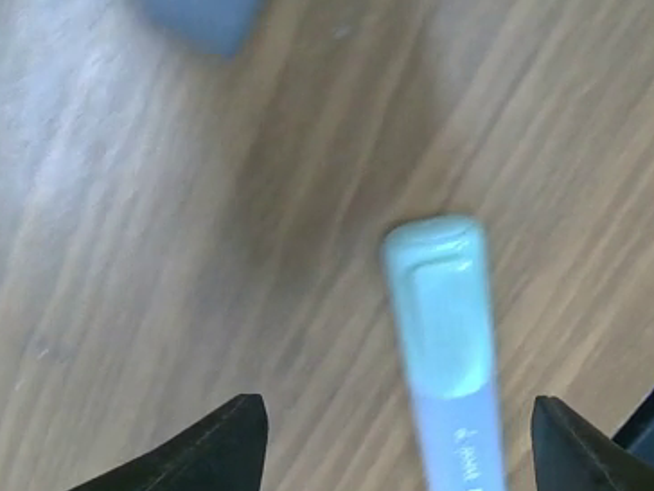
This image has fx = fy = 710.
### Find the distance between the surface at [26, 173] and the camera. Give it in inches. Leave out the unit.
6.3

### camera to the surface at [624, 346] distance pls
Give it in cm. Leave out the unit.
19.3

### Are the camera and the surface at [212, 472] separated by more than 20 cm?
no

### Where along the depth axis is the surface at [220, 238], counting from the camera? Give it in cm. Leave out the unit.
17.0

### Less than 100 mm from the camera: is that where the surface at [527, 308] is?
no

